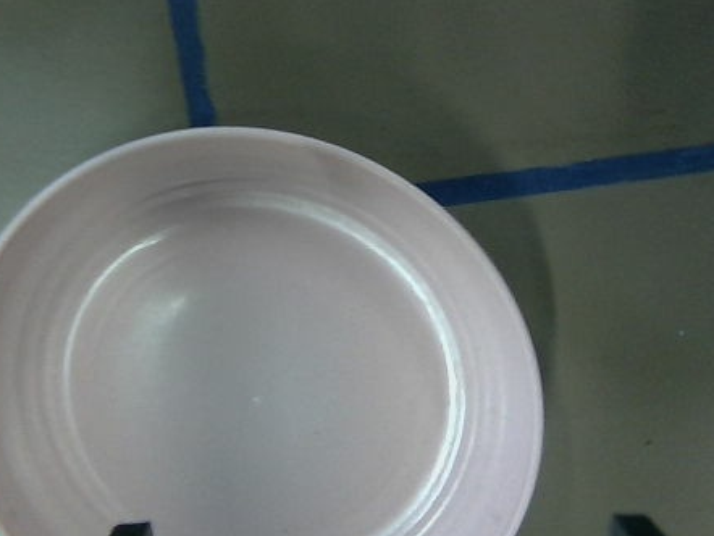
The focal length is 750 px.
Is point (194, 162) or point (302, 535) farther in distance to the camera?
point (302, 535)

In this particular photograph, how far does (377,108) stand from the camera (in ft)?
0.87

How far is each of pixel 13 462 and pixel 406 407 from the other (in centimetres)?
14.6

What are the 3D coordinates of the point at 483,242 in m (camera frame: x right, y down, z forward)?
(0.046, -0.009, 0.277)

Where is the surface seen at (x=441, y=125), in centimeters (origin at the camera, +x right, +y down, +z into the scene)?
(3.0, -5.1, 26.7)

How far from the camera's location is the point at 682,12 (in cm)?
26.5

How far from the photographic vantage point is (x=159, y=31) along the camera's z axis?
0.836 feet

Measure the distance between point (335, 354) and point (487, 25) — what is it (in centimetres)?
12.8

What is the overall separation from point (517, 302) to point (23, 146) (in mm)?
188

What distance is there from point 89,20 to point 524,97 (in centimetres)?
15.3

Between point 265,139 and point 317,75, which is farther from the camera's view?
point 317,75

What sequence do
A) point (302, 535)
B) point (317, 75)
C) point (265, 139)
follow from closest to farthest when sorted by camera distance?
point (265, 139) → point (317, 75) → point (302, 535)

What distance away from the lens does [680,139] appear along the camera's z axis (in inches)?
10.78

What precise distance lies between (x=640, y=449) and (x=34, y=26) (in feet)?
0.90

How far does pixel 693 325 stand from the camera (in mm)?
288

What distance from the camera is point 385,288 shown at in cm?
26.8

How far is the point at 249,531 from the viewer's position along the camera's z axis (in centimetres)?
28.8

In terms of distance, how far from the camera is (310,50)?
259 mm

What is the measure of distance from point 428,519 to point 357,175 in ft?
0.44

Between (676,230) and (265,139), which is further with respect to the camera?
(676,230)

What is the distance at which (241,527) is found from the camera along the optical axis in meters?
0.29

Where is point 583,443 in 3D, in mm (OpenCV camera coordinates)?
(88, 68, 296)

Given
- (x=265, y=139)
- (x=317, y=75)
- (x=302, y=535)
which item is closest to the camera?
(x=265, y=139)
